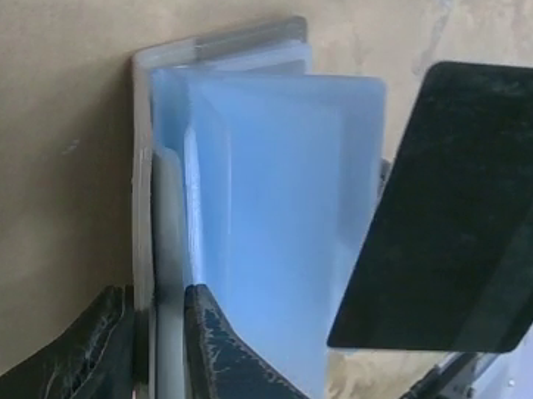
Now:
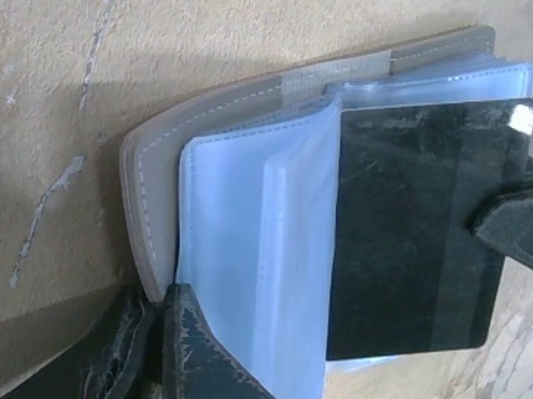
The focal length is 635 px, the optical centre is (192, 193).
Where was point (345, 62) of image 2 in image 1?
[150, 53]
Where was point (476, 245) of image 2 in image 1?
moved
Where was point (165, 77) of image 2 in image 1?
out of view
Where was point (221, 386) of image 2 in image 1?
on the gripper
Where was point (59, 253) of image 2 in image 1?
out of view
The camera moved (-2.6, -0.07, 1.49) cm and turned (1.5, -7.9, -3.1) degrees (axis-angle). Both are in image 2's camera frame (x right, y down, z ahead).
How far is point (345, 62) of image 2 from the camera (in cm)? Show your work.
Match in image 1: (150, 53)
Lens distortion: small
Without the rotation = (150, 53) rotated by (-1.5, 7.9, 3.1) degrees = (245, 71)
Shift in x = 245 - 345 = -100 px
Pixels from centre = 245 - 192 = 53 px
Depth = (focal length · move right - pixels from centre · move ahead) / shift = (635 · (-2.6) - 53 · 1.49) / (-100) = (-1651 - 78.97) / (-100) = -1729.97 / (-100) = 17.3 cm
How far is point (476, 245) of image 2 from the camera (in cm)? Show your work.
Match in image 1: it moved, so can't triangulate
Depth ≈ 18.7 cm
